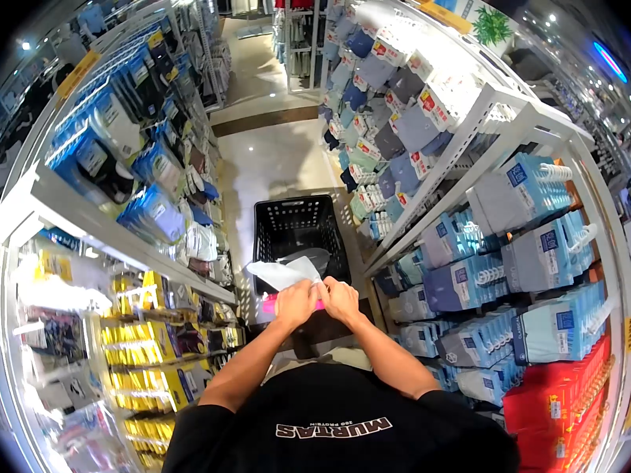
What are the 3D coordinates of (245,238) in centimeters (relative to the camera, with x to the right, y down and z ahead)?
(-54.4, 1.4, 182.2)

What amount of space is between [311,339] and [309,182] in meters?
1.22

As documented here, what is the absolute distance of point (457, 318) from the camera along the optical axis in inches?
31.03

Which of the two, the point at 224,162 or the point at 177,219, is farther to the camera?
the point at 224,162

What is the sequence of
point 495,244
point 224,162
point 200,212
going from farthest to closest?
1. point 224,162
2. point 200,212
3. point 495,244

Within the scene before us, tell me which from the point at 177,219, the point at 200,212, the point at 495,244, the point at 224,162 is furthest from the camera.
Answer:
the point at 224,162

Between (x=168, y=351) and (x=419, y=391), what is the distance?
547mm

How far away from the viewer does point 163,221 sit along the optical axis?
621mm

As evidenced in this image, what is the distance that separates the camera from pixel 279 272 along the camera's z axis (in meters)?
0.75

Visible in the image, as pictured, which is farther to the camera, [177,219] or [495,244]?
[177,219]

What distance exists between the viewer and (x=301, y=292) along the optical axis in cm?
54.5

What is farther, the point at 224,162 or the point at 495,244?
the point at 224,162

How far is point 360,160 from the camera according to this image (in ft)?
3.71

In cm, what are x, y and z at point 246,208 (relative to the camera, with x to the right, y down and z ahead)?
(-55.3, -22.4, 187.6)

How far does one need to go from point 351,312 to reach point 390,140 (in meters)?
0.63

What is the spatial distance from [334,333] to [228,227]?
1.14 meters

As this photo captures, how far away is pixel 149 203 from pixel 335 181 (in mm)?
1508

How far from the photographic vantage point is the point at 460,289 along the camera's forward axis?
53.4cm

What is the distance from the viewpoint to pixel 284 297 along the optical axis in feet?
1.82

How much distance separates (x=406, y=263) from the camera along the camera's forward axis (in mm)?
938

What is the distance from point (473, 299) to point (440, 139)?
0.41 metres

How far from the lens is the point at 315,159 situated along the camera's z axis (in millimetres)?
2032

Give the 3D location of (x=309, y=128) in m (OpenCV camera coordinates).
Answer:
(-0.058, -0.997, 2.080)
